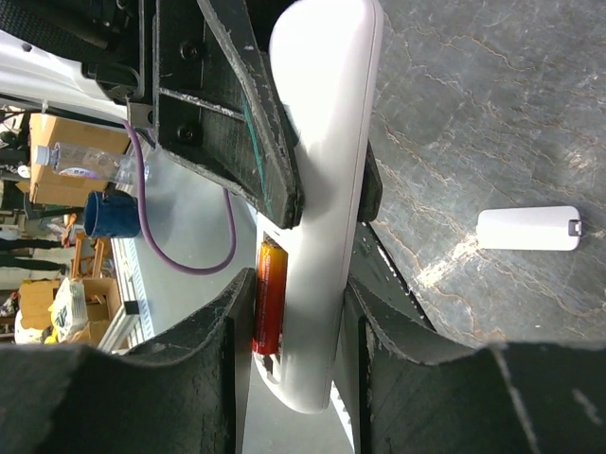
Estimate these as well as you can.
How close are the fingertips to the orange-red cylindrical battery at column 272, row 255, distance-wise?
Around 27 mm.
